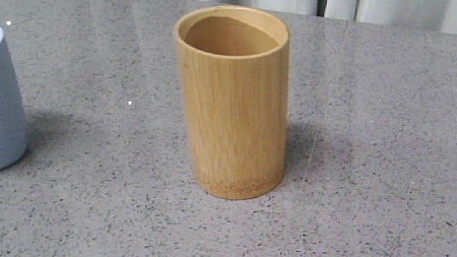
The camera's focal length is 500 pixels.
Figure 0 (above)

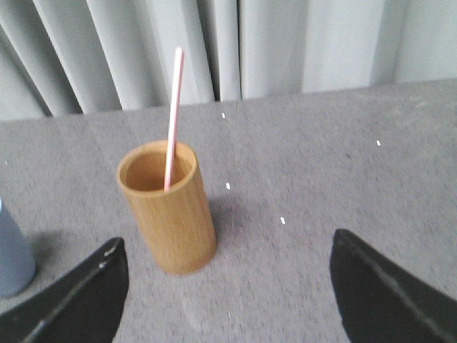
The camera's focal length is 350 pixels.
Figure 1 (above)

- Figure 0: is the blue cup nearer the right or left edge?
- left
